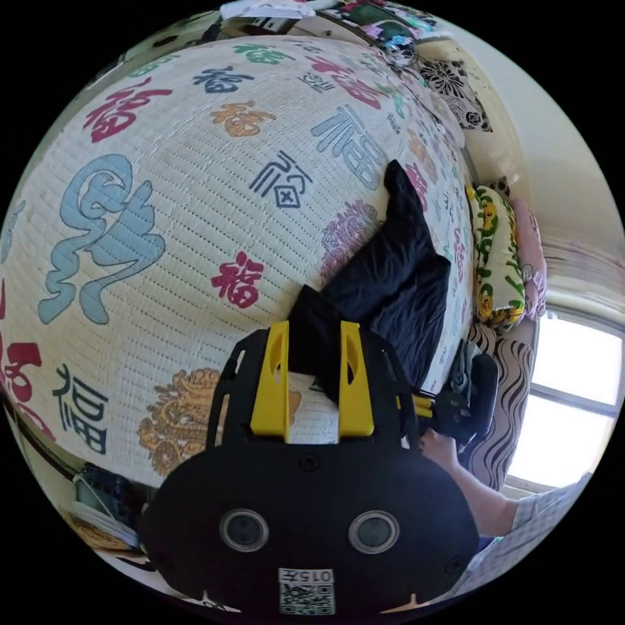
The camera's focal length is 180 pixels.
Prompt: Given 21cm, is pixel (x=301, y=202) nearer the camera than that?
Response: yes

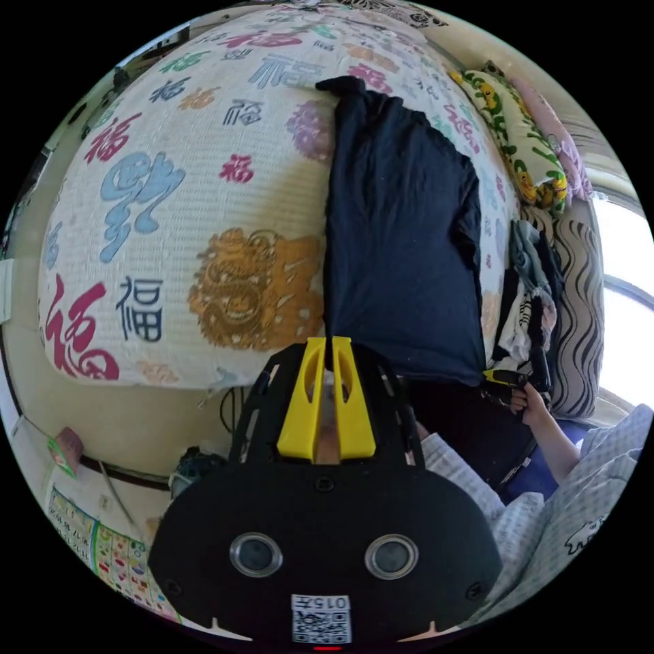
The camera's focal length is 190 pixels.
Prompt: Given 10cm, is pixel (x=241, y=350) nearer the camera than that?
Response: no

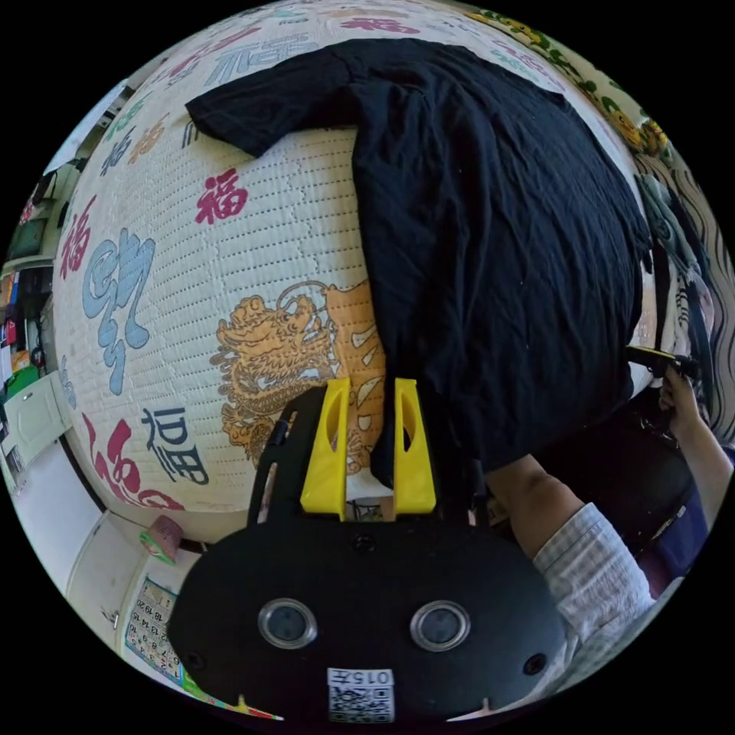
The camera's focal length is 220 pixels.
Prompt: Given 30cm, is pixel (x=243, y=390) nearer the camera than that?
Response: yes

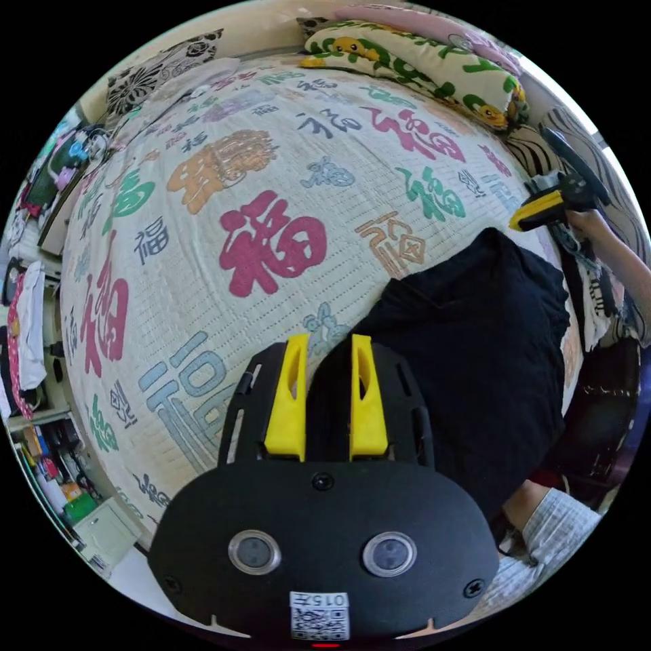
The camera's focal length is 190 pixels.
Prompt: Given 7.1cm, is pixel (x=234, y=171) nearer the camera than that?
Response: no

